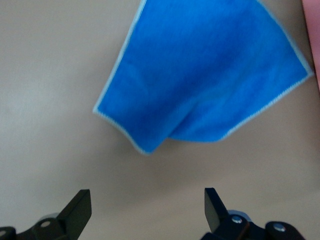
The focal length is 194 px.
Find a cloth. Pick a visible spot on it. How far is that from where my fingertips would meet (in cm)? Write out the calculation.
Where the fingertips would meet: pixel (148, 191), depth ≈ 16.4 cm
Cloth: pixel (205, 80), depth ≈ 25.8 cm
Forward = object depth − fingertip depth = 25.8 − 16.4 = 9.4 cm
Right of the fingertips ≈ 7.0 cm
Down from the fingertips ≈ -11.4 cm
Distance = √(forward² + right² + down²) = √(9.4² + 7.0² + (-11.4)²) = 16.3 cm
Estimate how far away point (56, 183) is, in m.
0.362
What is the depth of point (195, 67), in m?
0.255
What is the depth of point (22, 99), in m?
0.291
